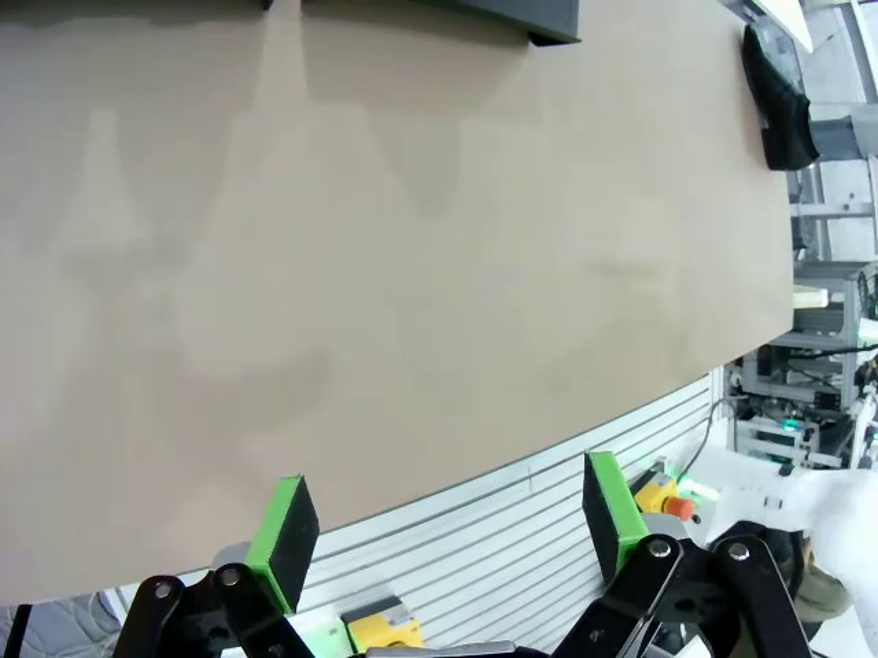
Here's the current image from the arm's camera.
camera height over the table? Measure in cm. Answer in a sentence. The camera is at 32.6 centimetres.
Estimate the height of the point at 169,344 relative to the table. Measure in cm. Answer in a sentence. Its height is 0.0 centimetres.
